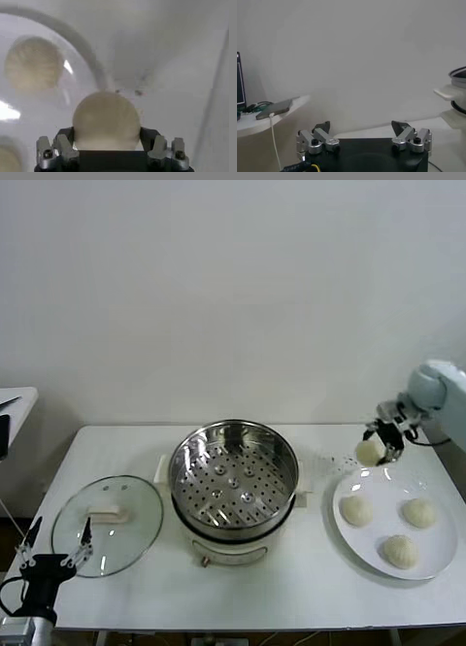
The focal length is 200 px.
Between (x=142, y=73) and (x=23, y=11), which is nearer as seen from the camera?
(x=23, y=11)

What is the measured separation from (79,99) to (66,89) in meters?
0.03

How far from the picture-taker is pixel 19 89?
0.34m

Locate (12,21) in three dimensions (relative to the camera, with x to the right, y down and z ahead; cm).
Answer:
(-17.3, -11.0, 32.4)

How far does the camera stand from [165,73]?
0.43m

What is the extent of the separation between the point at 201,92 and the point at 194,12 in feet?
0.57

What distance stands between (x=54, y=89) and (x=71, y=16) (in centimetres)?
13.9

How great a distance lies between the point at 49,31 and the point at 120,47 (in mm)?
138

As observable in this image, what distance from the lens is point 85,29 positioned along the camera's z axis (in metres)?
0.37

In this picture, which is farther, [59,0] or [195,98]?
[195,98]

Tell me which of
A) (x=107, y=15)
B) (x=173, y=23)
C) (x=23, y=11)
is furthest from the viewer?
(x=173, y=23)

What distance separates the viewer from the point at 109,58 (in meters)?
0.39

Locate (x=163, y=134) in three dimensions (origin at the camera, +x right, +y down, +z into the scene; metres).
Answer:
(0.104, 0.104, 0.439)

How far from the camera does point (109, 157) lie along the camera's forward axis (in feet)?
0.51

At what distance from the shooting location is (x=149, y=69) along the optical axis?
0.42 m

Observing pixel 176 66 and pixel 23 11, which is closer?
pixel 23 11

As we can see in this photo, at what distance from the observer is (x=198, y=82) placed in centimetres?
45.7

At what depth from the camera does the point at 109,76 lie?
0.40m

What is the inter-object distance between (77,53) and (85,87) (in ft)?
0.22

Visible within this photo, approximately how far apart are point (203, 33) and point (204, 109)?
0.17m

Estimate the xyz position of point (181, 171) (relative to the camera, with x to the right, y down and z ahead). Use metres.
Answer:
(0.049, 0.063, 0.151)

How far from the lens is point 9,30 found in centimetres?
32.2

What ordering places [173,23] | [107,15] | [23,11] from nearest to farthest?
[23,11] < [107,15] < [173,23]
